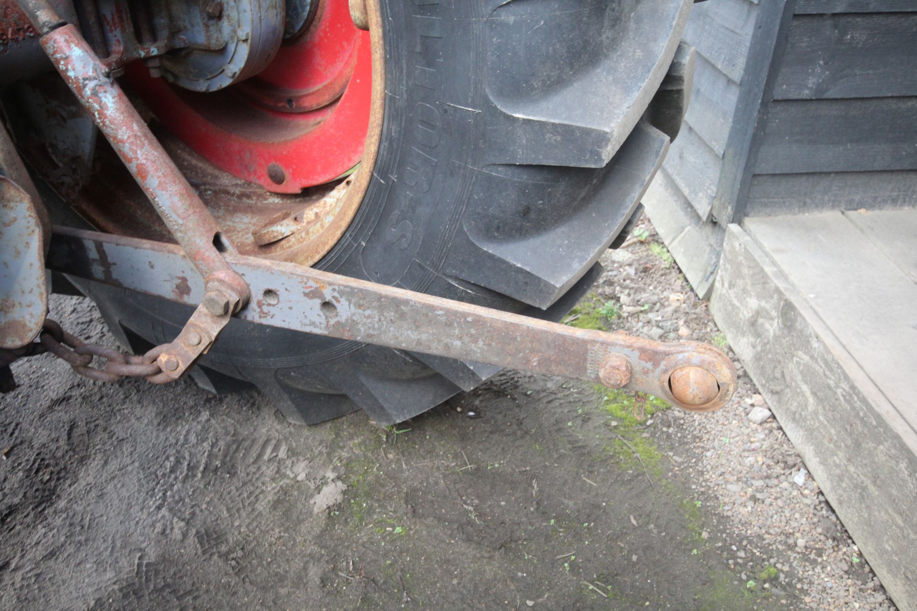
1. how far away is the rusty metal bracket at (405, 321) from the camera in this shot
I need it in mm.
1246 mm
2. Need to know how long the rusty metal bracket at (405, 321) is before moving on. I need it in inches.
31 in
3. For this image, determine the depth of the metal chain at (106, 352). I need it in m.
1.32 m
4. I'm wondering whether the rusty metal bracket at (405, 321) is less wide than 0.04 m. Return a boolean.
false
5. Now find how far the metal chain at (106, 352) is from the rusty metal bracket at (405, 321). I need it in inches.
15 in
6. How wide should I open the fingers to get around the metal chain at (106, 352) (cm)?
4 cm
